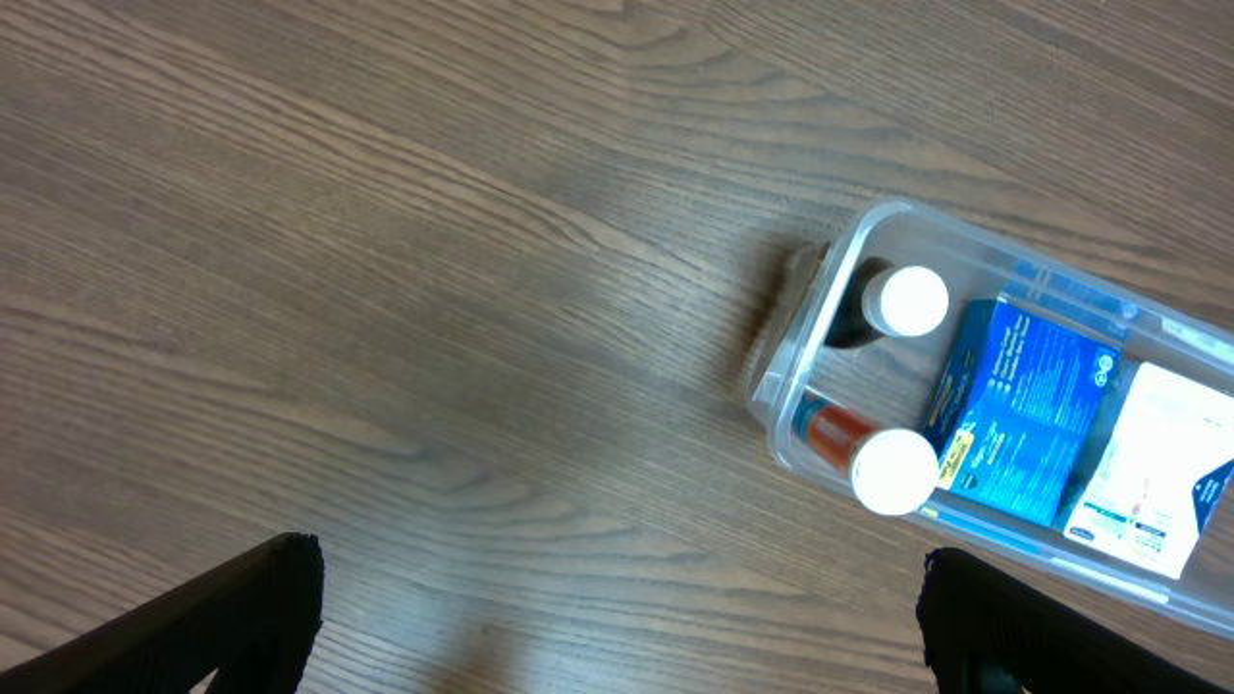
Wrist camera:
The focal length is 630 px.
Operator: Is the white cap located at (x=893, y=473) small enough across to fit a 0.9 inches opening?
Robot: nope
Operator: Estimate how far the white cap located at (x=893, y=473) lies from the bottle located at (x=893, y=305) in the physical scene. Use inches. No need to be exact. Say it as you would aloud.
Robot: three inches
